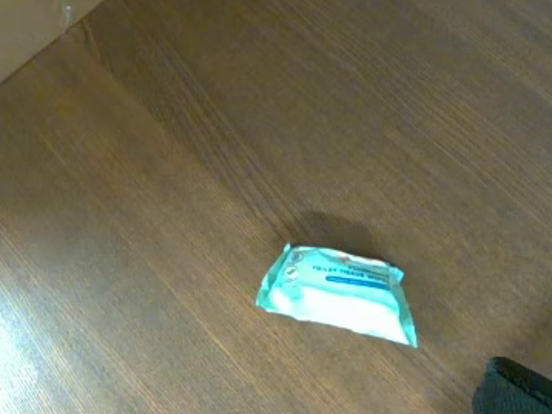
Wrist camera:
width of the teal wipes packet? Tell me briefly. Best guess: 0.059 m.
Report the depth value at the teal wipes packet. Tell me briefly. About 0.390 m from the camera.
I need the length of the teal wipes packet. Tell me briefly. Best guess, 0.112 m.
